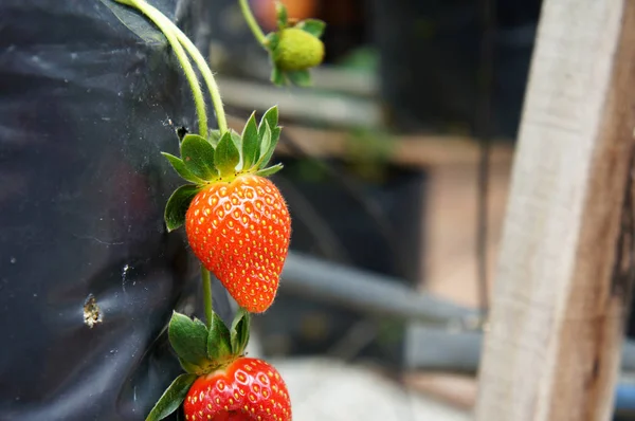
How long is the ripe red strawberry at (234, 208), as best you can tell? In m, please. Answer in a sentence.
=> Measured end to end, the ripe red strawberry at (234, 208) is approximately 0.055 m.
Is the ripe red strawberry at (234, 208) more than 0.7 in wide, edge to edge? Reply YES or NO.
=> YES
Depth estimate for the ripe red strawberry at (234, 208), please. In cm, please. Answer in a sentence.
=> From where the picture was taken, the ripe red strawberry at (234, 208) is about 38.5 cm away.
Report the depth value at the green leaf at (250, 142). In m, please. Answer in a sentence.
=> The depth of the green leaf at (250, 142) is 0.388 m.
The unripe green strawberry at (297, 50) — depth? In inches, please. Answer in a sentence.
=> The unripe green strawberry at (297, 50) is at a depth of 18.7 in.
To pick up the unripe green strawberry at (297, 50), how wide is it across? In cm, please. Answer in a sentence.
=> The true width of the unripe green strawberry at (297, 50) is 1.5 cm.
